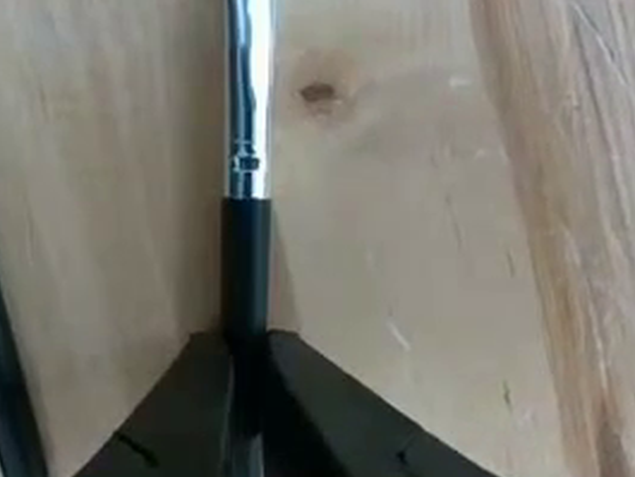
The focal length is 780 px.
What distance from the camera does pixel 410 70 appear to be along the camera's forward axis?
107 mm

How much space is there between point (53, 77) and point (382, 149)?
4.5cm

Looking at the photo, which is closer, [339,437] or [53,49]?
[339,437]

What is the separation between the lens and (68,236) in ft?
0.338

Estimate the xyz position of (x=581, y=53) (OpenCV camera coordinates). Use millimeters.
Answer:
(34, -24, 110)

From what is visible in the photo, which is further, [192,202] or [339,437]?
[192,202]

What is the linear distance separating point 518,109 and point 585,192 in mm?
15

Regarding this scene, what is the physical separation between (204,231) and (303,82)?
24 mm

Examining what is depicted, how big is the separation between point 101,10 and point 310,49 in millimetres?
28

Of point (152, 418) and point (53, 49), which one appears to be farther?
point (53, 49)

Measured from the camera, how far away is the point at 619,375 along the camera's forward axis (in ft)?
0.386

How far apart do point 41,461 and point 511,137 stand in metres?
0.079

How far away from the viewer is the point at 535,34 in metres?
0.109

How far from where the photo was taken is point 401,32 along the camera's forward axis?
106 millimetres

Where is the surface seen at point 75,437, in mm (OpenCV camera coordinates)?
(-34, 28, 107)

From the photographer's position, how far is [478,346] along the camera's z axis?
0.114 m

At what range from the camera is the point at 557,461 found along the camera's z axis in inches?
4.65

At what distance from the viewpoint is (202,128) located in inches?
4.08

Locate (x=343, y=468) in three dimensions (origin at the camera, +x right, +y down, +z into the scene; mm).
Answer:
(2, 21, 71)

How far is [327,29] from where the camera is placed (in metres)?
0.104

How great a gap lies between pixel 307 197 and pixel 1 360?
0.156 ft
